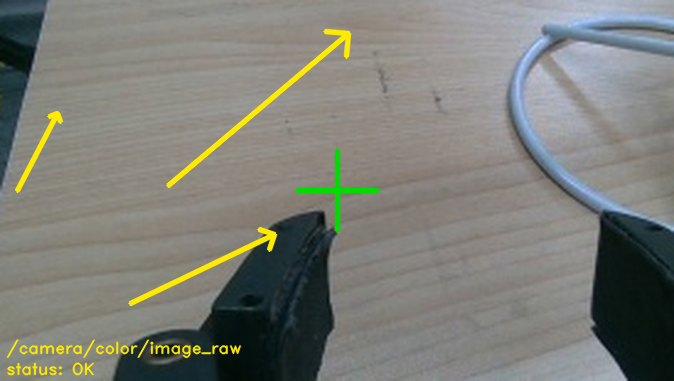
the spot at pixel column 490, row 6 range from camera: 271 millimetres
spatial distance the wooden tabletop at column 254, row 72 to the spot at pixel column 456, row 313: 143 millimetres
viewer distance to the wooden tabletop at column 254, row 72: 246 millimetres
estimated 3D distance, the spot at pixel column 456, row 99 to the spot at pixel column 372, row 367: 123 millimetres
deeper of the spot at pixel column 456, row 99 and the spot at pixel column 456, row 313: The spot at pixel column 456, row 99
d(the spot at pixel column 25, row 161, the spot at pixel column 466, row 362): 181 millimetres
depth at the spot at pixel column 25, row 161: 220 millimetres
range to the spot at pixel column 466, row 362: 153 millimetres
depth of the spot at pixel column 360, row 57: 249 millimetres
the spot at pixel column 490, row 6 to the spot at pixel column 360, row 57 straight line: 79 millimetres
